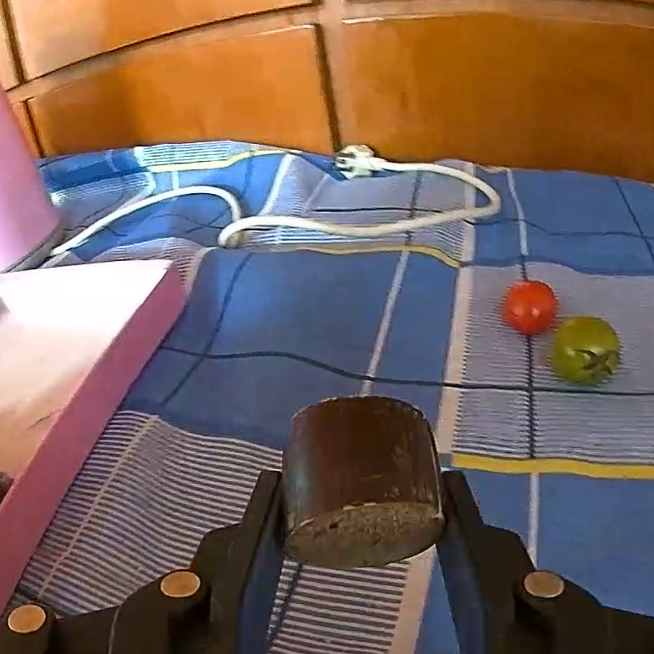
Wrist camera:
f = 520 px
1. Would the green tomato at 584,352 be on the right or left hand side of a person looking over the camera's shoulder?
Right.
2. To set a sponge in the opposite half of the image from the green tomato at 584,352, should the robot put it in the left or right half?
Left.
3. Right or left: which direction should I push the small red fruit at 529,302 to close its gap with the photo's centre line?
Left.
4. In a right-to-left scan of the image, is the small red fruit at 529,302 met after or before the midpoint?
Before.
